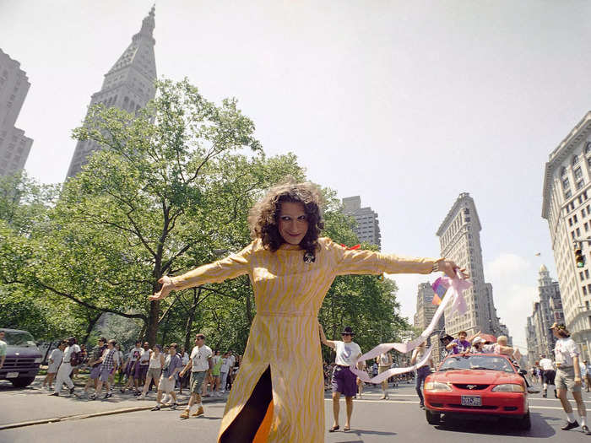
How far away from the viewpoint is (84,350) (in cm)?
2175

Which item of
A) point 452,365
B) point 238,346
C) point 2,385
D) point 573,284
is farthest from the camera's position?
point 573,284

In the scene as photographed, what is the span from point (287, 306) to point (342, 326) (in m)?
36.6

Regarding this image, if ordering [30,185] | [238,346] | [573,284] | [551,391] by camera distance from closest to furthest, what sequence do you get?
[551,391] < [238,346] < [30,185] < [573,284]

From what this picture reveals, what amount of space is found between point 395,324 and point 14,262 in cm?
3558

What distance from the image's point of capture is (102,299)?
1739cm

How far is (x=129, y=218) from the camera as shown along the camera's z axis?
60.6 ft

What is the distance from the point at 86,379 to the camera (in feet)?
66.7

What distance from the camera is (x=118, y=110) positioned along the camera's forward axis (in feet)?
63.8

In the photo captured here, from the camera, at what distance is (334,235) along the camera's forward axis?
28.4 meters

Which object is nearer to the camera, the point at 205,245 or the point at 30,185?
the point at 205,245

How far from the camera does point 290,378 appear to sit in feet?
6.77

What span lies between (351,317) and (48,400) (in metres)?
23.8

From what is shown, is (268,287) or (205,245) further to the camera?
(205,245)

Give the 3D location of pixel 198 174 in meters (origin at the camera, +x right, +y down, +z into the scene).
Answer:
(-5.32, -2.60, 20.16)

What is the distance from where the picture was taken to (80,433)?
21.0ft

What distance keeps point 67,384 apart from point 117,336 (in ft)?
115

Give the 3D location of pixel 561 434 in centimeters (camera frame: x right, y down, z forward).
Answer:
(460, 367, 633)

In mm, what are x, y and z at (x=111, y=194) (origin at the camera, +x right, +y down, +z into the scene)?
(-8992, -1317, 17859)

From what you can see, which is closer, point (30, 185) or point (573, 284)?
point (30, 185)

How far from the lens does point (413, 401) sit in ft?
38.6

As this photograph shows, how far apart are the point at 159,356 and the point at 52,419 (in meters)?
5.50

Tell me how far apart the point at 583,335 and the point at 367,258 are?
77422 millimetres
